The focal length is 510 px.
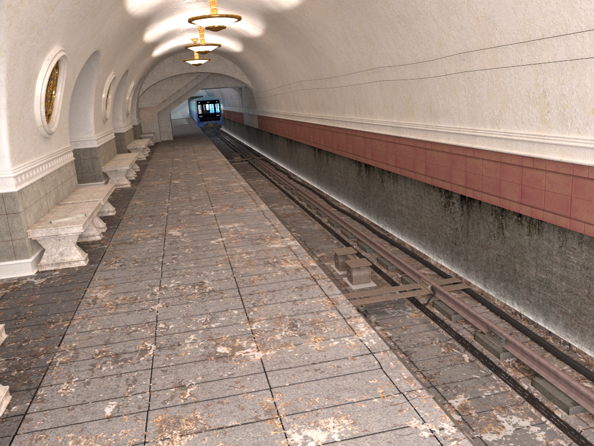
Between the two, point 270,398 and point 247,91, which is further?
point 247,91

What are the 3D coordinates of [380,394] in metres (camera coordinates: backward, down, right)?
(-3.14, 1.05, 0.51)

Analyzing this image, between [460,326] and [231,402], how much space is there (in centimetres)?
386

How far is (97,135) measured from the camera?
11.5 metres

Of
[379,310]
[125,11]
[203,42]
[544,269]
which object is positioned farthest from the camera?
[203,42]

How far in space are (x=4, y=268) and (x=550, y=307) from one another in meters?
6.20

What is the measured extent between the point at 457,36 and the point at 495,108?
103 cm

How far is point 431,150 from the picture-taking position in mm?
7937

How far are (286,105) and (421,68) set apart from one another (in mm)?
10860

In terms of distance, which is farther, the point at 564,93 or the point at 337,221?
the point at 337,221

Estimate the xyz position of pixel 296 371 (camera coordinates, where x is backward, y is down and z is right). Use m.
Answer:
(-3.46, 1.00, -0.01)

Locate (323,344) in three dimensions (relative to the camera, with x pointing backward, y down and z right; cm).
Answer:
(-381, 90, 20)

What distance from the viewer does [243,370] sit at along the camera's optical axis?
3526 mm

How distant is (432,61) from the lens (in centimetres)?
726

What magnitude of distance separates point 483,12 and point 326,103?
25.2 feet

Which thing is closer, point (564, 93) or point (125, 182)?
point (564, 93)

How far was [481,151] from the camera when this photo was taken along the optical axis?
21.7 feet

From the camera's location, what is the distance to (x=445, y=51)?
681 cm

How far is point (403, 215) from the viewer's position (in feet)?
31.3

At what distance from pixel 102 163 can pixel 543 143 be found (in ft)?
31.6

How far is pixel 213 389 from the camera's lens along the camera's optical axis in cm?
332

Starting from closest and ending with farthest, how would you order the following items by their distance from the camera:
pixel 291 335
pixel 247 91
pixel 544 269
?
pixel 291 335, pixel 544 269, pixel 247 91

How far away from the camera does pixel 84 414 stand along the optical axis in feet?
10.3
